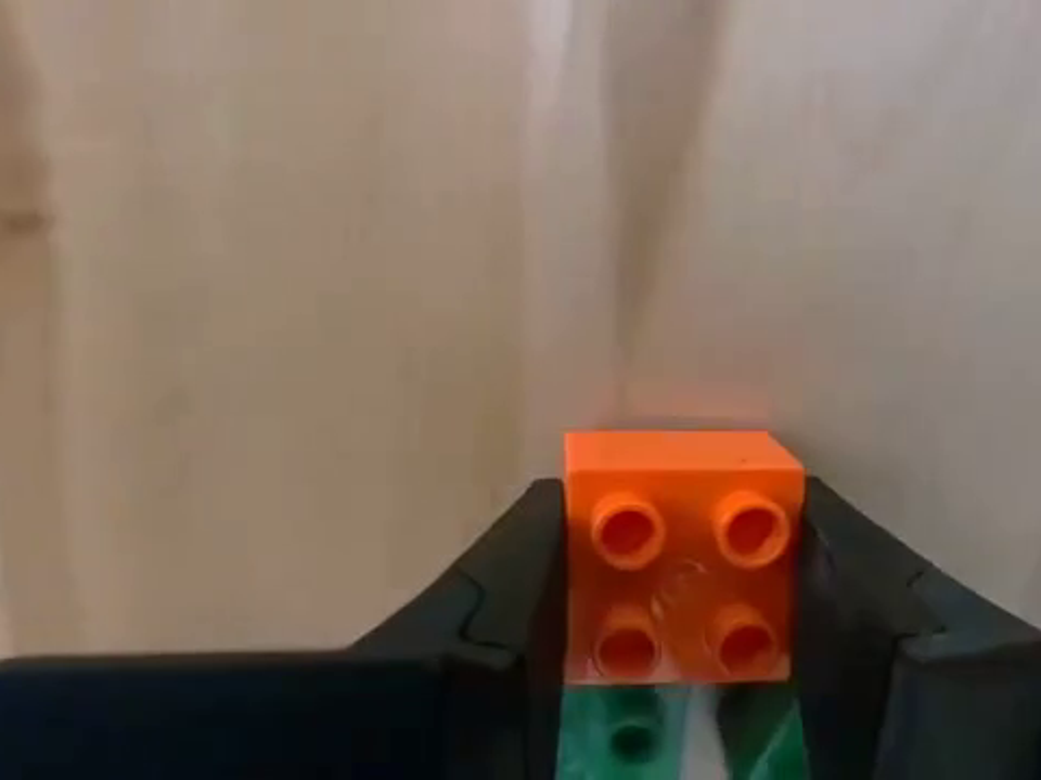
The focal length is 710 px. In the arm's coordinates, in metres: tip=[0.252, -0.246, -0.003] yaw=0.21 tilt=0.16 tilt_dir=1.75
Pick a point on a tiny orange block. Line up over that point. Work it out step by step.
Tiny orange block: pixel (684, 497)
Going straight down, the gripper lands at: (663, 518)
Offset right in the image ≈ 0.002 m
Offset up in the image ≈ 0.008 m
Image right, in the arm's axes = (cos(yaw), sin(yaw)) = (cos(0.21), sin(0.21)) = (0.978, 0.208)
Image up, in the arm's axes = (-sin(yaw), cos(yaw)) = (-0.208, 0.978)
Move = offset right × image right + offset up × image up = 0.002 × (0.978, 0.208) + 0.008 × (-0.208, 0.978) = (0.000, 0.008) m
Target = tip + move = (0.252, -0.246) + (0.000, 0.008) = (0.252, -0.238) m
Length of the move = √(0.000² + 0.008²) = 0.008 m
Lined up already (within 0.02 m)? 0.008 < 0.02, so yes
